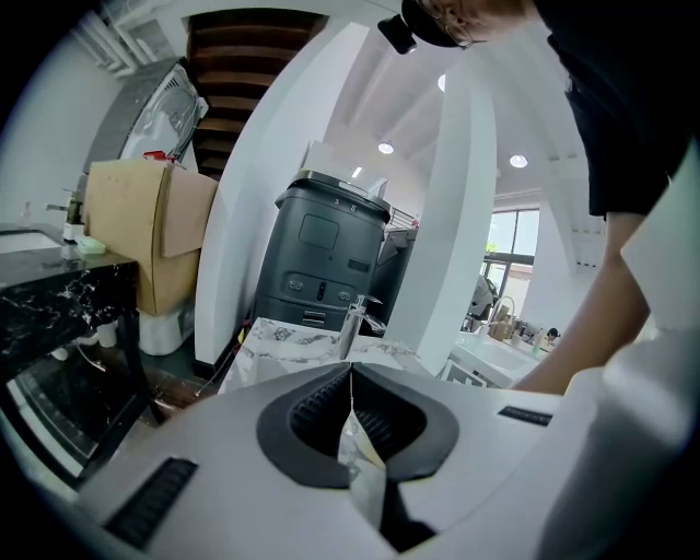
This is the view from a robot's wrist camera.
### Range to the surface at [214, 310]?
Around 55 cm

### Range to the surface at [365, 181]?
Around 492 cm

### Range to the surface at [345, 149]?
Around 423 cm

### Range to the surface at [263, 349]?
Around 33 cm

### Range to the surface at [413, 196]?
Around 503 cm

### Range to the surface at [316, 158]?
Around 153 cm

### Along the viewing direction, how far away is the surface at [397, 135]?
Around 402 cm

